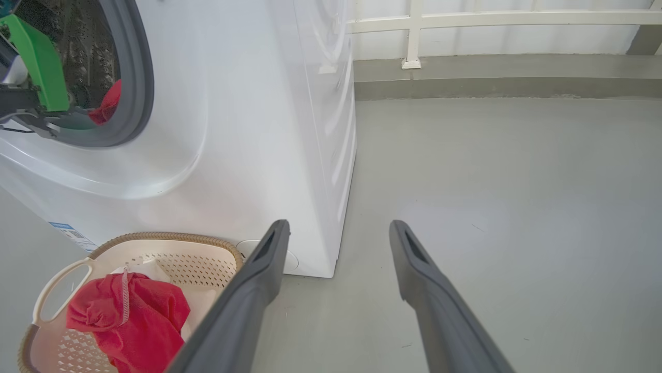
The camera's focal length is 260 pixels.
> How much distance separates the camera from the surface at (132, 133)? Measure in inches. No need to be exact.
12 inches
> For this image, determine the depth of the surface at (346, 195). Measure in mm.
559 millimetres
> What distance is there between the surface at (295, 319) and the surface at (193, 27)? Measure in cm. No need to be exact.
42 centimetres
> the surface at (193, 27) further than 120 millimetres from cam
yes
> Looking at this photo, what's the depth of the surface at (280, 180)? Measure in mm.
284 millimetres
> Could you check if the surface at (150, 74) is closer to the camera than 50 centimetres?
yes
